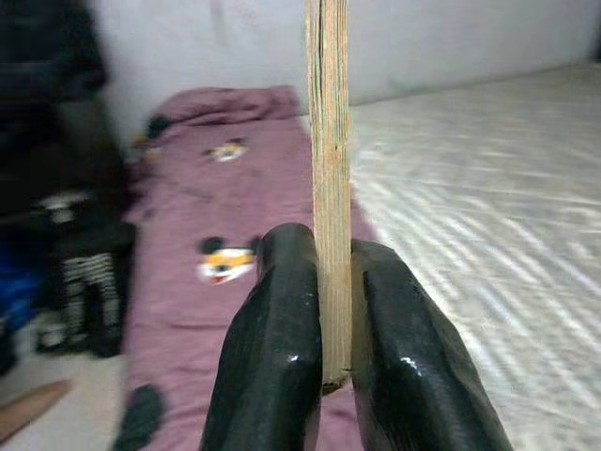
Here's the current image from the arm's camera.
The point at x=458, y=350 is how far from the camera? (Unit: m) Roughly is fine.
The point at x=458, y=350 sits about 0.06 meters away.

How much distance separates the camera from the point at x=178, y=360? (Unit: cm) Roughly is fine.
It's about 51 centimeters away.

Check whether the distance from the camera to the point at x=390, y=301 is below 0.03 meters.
no

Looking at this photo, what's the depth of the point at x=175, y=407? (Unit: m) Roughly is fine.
Maybe 0.45 meters.

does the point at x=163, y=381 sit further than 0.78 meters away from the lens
no

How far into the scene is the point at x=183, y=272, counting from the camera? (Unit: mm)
671 millimeters from the camera.

